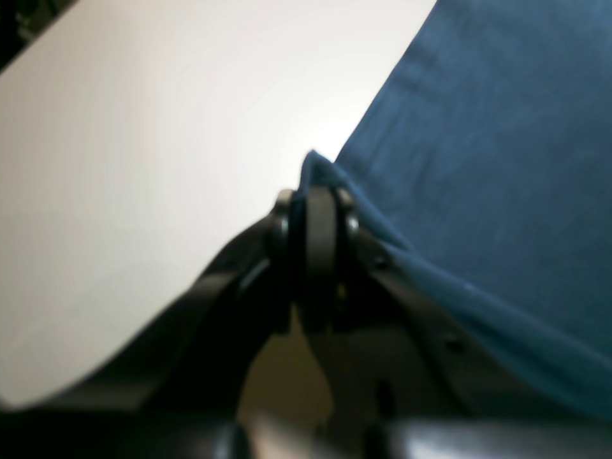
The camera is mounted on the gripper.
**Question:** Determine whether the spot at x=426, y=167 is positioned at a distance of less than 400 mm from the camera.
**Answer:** yes

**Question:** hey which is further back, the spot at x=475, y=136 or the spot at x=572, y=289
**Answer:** spot at x=475, y=136

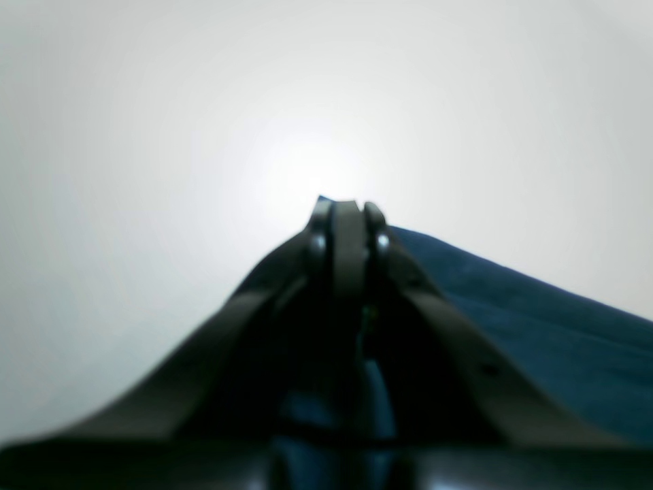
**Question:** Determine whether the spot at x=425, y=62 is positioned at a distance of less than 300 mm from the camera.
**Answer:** yes

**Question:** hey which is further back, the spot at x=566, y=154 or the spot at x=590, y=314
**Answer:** spot at x=566, y=154

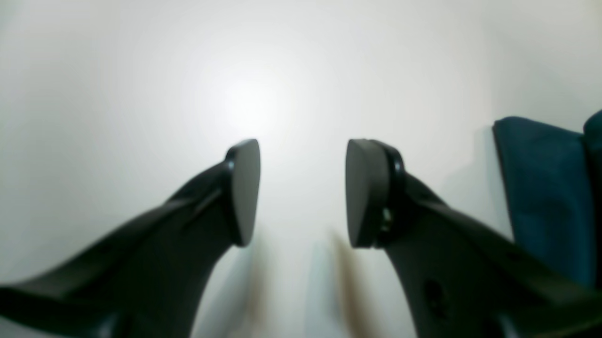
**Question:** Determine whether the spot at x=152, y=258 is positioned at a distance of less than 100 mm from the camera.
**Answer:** yes

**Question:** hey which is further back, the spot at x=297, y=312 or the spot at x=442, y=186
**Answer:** spot at x=442, y=186

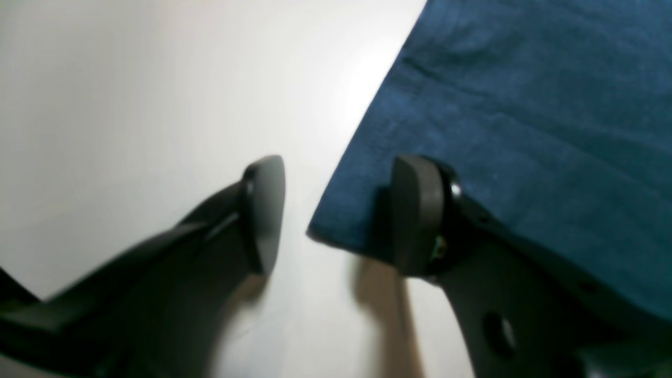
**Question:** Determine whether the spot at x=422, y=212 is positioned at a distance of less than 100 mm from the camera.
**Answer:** yes

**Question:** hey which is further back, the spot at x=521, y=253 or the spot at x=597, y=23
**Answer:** spot at x=597, y=23

